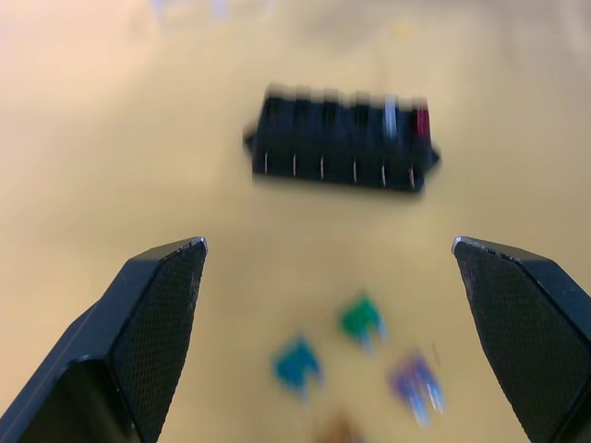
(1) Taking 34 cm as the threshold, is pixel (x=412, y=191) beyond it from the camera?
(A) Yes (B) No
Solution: B
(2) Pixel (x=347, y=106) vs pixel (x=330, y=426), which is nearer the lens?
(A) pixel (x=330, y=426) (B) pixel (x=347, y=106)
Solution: A
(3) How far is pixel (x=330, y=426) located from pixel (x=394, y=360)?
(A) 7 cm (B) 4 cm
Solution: B
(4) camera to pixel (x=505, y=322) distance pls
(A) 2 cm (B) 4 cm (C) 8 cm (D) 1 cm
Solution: C
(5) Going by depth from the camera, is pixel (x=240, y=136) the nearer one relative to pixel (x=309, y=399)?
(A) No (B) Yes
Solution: A
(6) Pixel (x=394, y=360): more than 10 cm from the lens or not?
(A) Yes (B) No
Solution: A
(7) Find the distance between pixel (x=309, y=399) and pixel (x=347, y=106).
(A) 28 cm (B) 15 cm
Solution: B
